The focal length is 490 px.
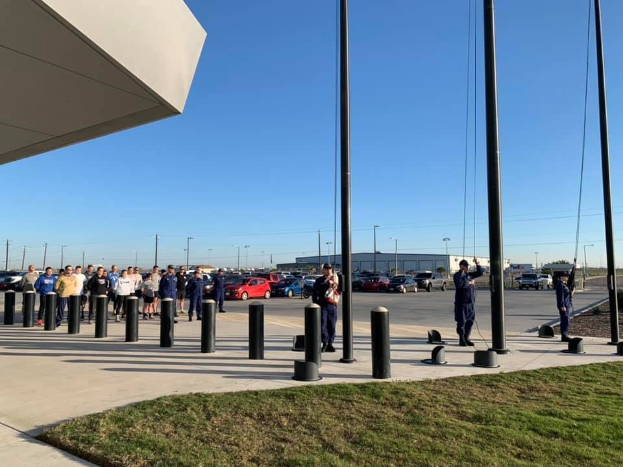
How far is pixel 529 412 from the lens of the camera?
5.18m

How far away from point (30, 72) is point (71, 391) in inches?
161

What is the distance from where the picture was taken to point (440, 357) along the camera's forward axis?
8055mm

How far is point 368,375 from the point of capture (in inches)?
281

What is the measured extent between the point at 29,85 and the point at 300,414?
5.47 m

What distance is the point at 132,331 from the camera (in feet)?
35.0

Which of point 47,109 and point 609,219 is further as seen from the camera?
point 609,219

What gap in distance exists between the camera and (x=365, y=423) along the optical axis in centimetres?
486

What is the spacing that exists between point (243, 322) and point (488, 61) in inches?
391

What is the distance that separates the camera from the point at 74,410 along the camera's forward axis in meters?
5.48

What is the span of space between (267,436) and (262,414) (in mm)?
635

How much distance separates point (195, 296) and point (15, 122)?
8.58 metres

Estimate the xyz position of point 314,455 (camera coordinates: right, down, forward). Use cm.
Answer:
(2, 184, 407)

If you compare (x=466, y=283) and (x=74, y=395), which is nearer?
(x=74, y=395)

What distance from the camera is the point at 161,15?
6059 millimetres

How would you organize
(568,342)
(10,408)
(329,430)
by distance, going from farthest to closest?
(568,342) > (10,408) > (329,430)

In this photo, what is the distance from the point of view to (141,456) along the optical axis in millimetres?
4039

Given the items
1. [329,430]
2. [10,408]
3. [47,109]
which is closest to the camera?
[329,430]

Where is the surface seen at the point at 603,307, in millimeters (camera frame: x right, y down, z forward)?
(11176, 2847, 18734)

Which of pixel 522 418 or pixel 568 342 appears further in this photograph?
pixel 568 342

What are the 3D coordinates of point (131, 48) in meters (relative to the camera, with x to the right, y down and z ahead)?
(-2.10, -2.15, 5.70)

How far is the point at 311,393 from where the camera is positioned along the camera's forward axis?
602 centimetres

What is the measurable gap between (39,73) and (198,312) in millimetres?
10433
